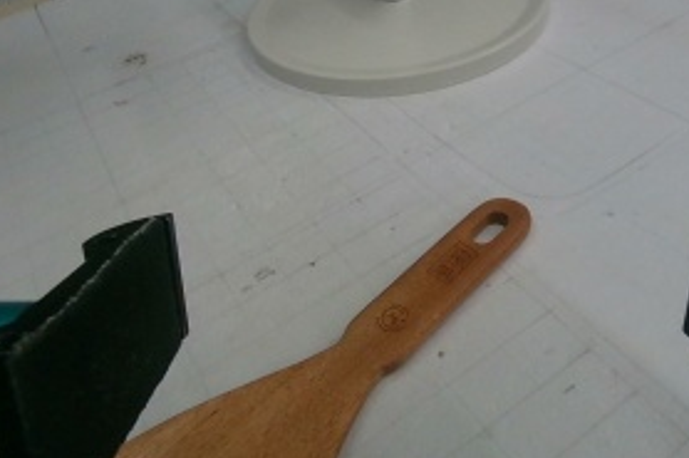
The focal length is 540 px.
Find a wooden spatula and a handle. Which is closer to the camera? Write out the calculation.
Wooden spatula: pixel (244, 454), depth ≈ 17.1 cm
Handle: pixel (397, 323), depth ≈ 19.5 cm
Depths: 17.1 < 19.5
Closer to the camera: wooden spatula
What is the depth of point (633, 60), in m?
0.306
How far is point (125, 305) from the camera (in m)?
0.074
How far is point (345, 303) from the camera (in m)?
0.215
